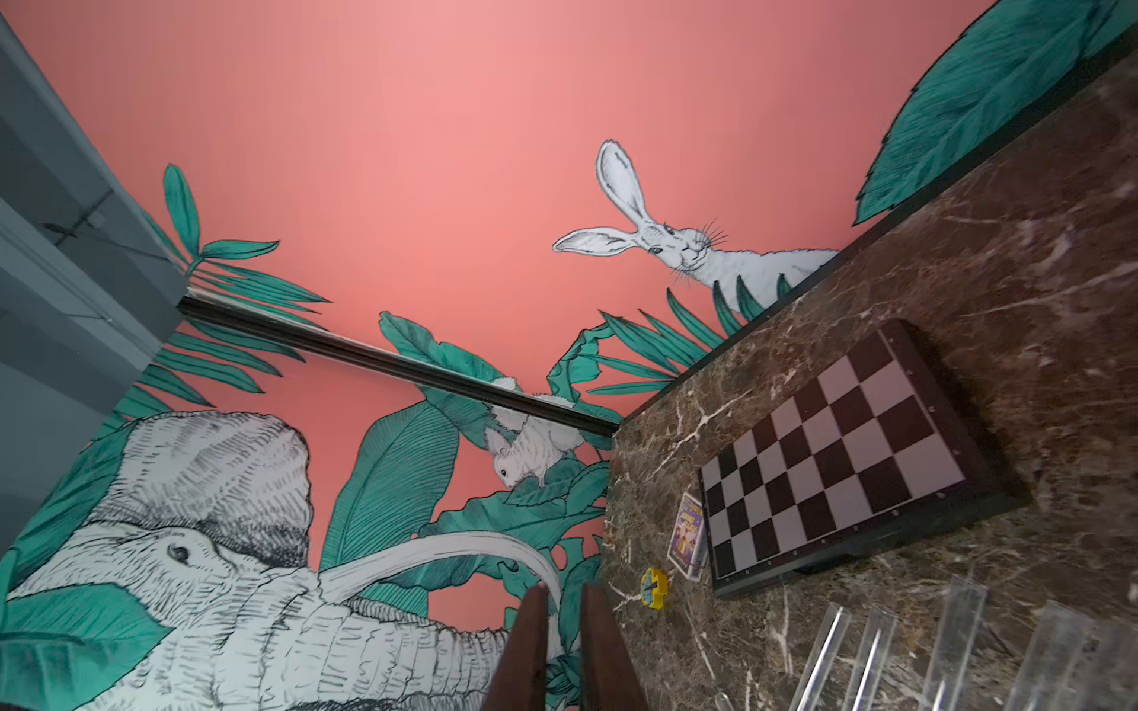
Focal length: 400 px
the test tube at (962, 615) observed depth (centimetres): 26
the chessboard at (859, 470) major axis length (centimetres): 27
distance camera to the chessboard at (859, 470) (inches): 13
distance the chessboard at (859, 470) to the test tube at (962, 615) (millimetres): 98
